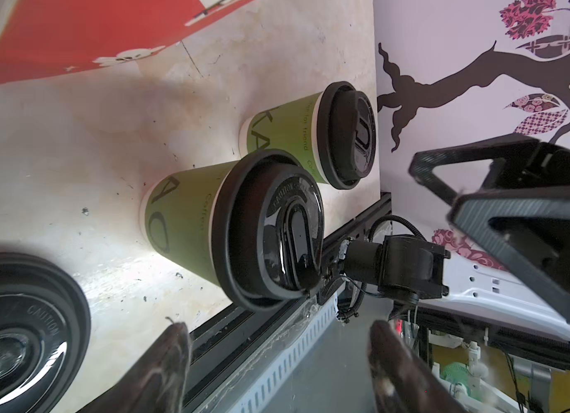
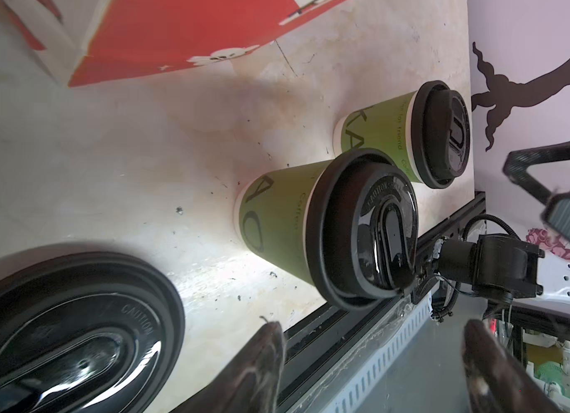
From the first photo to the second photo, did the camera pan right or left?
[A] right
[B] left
B
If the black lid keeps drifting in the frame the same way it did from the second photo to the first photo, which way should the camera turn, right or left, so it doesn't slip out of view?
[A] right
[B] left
B
